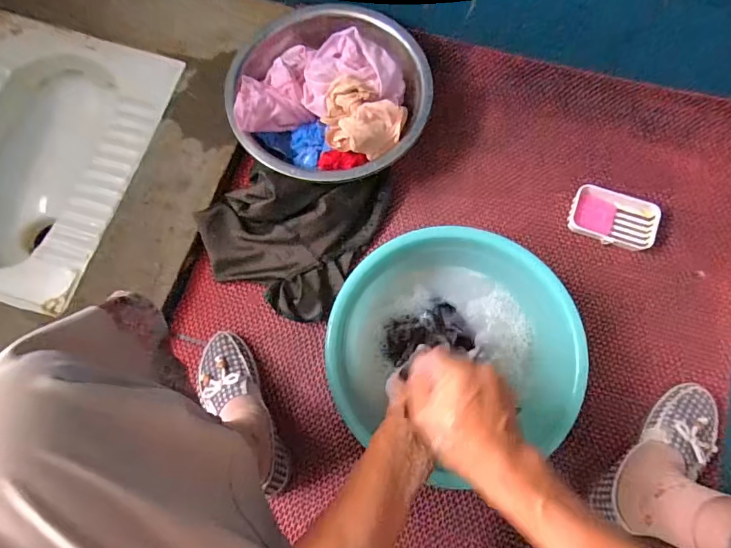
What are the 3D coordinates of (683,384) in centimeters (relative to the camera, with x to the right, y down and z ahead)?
(45.7, 15.9, 64.4)

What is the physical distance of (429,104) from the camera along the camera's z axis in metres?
0.694

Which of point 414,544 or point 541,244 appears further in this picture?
point 541,244

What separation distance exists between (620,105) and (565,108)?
0.087 meters

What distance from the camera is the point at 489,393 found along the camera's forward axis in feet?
1.216

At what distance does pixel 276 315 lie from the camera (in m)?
0.718

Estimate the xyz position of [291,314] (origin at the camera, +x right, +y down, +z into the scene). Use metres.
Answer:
(-0.116, 0.064, 0.708)

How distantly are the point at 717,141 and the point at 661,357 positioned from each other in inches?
14.14

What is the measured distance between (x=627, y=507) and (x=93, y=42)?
1088 millimetres

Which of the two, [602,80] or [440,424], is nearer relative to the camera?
[440,424]

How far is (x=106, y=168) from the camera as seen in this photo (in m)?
0.773

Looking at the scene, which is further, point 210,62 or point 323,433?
point 210,62

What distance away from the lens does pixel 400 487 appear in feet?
1.251

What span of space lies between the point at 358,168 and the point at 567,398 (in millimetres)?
426

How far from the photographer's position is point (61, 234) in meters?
0.722

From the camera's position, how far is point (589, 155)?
2.503ft

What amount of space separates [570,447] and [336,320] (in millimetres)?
391

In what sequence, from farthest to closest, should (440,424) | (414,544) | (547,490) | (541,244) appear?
(541,244) → (414,544) → (440,424) → (547,490)

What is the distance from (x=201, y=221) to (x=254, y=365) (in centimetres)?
24.7

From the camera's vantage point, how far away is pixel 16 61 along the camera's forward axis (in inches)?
31.11

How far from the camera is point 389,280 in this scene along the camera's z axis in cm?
66.6

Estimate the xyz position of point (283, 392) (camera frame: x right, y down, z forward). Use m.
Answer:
(-0.127, 0.184, 0.703)

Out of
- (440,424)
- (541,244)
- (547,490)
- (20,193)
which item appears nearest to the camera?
(547,490)
